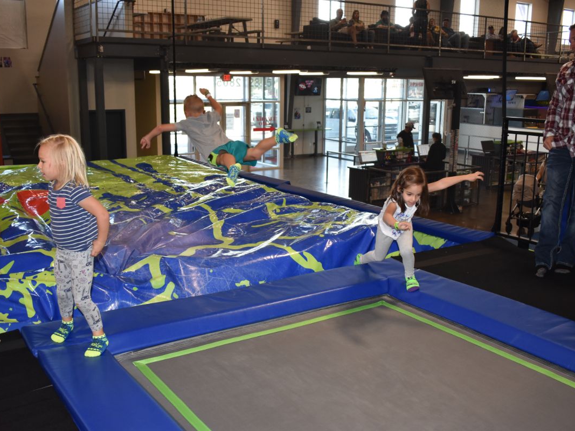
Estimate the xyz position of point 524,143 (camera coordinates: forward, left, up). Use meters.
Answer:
(13.49, -5.45, 1.67)

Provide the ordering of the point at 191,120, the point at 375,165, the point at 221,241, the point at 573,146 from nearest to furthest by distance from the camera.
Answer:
1. the point at 573,146
2. the point at 221,241
3. the point at 191,120
4. the point at 375,165

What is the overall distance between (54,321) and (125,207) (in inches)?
81.0

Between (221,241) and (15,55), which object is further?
(15,55)

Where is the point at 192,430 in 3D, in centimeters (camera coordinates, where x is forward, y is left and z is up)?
(208, 34, -77)

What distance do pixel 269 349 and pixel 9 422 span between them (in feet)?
3.71

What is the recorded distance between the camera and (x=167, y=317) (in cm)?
286

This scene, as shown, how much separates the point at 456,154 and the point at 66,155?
7.27 meters

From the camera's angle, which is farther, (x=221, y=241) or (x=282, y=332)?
(x=221, y=241)

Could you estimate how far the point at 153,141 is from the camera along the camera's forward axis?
11.8 metres

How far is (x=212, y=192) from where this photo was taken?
542 centimetres

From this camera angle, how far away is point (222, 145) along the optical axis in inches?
201

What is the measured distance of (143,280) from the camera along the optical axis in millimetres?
3391

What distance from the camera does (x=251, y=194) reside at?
17.6ft

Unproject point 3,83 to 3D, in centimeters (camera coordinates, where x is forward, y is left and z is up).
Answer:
(1116, 545, 253)

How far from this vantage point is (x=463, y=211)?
978 cm

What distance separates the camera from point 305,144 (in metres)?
16.7

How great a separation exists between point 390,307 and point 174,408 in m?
1.46

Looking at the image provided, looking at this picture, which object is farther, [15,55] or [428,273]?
[15,55]

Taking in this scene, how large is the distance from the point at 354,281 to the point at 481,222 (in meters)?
6.08

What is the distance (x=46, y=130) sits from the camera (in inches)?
447

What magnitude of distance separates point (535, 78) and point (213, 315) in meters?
14.9

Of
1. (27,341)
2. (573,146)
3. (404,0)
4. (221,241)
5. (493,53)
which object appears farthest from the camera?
(404,0)
